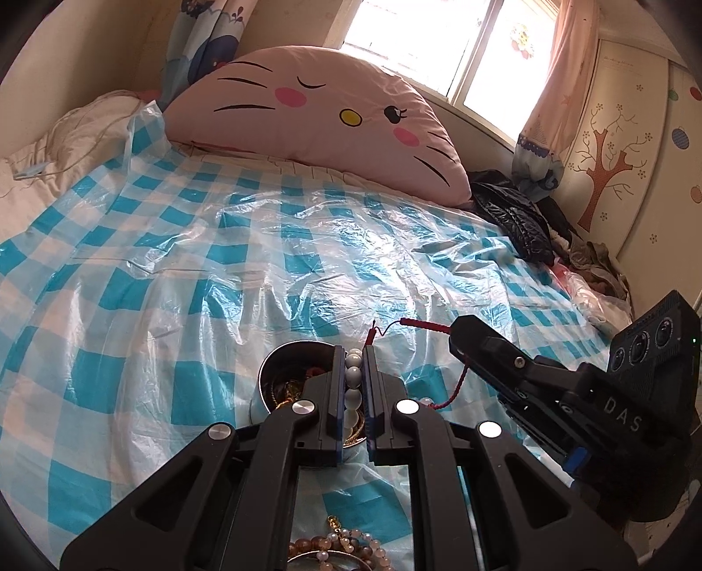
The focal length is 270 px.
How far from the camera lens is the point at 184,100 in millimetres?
532

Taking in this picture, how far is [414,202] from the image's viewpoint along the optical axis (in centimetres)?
80.0

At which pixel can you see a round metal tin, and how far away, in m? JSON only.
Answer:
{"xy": [274, 374], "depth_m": 0.204}

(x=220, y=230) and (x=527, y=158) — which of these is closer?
(x=220, y=230)

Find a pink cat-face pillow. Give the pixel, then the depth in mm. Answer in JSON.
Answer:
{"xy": [316, 132], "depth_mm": 714}

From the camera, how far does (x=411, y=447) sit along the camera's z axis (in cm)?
6.5

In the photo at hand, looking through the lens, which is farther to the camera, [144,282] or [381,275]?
[381,275]

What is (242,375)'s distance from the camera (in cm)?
21.4

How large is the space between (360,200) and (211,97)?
21.20 inches

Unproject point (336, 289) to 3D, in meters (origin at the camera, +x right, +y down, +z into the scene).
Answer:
(-0.016, 0.004, 0.356)

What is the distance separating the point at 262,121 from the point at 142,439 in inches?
31.14

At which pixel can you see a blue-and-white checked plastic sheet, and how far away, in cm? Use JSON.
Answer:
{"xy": [220, 264], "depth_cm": 31.9}

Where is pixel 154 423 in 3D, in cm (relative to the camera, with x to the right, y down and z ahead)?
(-14.1, 10.0, 14.0)

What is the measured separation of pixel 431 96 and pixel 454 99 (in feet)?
0.745

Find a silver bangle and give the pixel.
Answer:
(341, 553)

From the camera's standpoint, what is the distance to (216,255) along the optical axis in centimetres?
33.5

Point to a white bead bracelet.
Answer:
(353, 378)

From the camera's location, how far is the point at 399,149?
2.552 feet

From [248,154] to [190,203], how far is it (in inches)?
14.01

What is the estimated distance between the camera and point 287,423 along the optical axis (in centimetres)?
7.0

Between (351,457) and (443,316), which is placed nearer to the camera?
(351,457)

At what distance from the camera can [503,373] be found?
0.105m
